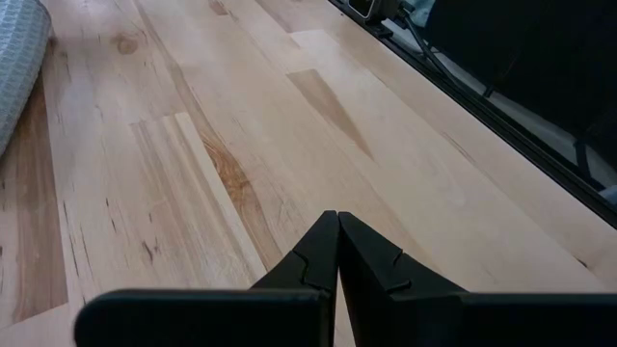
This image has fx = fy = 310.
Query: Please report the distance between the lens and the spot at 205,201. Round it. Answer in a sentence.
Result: The scene depth at the spot at 205,201 is 8 inches.
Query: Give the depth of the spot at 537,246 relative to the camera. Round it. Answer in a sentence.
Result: The camera sees the spot at 537,246 at a depth of 9 inches.
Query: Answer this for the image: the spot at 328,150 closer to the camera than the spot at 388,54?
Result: yes
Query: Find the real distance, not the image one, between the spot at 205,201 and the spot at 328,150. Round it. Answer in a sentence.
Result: Measured in 3D, the distance from the spot at 205,201 to the spot at 328,150 is 4 inches.
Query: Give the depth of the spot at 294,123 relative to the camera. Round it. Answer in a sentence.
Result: The distance from the camera to the spot at 294,123 is 11 inches.
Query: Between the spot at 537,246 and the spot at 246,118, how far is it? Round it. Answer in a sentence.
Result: The spot at 246,118 and the spot at 537,246 are 10 inches apart.
